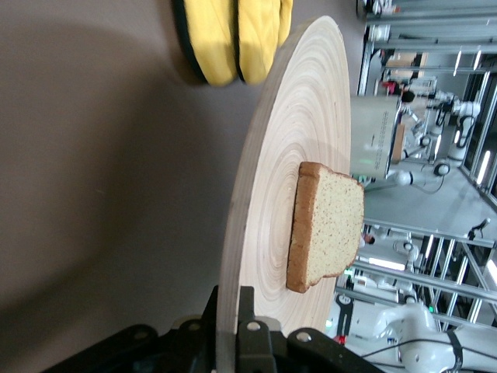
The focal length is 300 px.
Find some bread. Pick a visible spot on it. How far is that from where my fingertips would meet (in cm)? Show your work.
Where the fingertips would meet: at (232, 303), depth: about 16.4 cm
Bread: at (328, 213), depth: about 29.2 cm
Ahead = object depth - fingertip depth = 29.2 - 16.4 = 12.8 cm
Right of the fingertips: about 8.6 cm
Down from the fingertips: about -4.0 cm
Straight-line distance = sqrt(ahead^2 + right^2 + down^2) = sqrt(12.8^2 + 8.6^2 + (-4.0)^2) = 15.9 cm
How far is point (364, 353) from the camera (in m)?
0.905
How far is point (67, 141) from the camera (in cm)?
15.0
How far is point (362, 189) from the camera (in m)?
0.350
